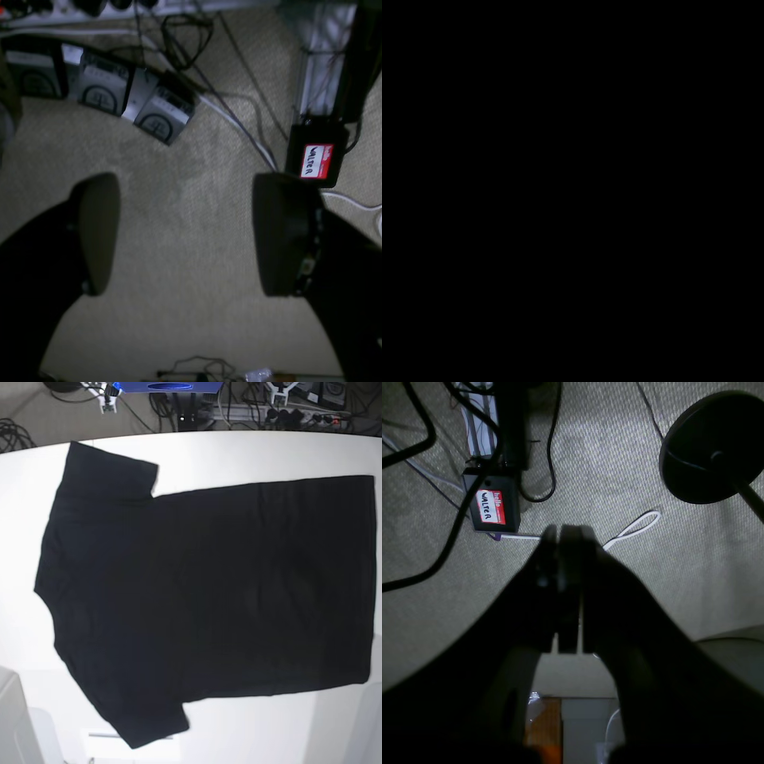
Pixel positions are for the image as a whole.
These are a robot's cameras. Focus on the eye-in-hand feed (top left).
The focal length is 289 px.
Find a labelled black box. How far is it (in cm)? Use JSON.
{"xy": [316, 160], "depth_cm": 47.8}
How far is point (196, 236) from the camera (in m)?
0.685
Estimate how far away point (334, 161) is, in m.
0.477
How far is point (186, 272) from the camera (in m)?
0.760
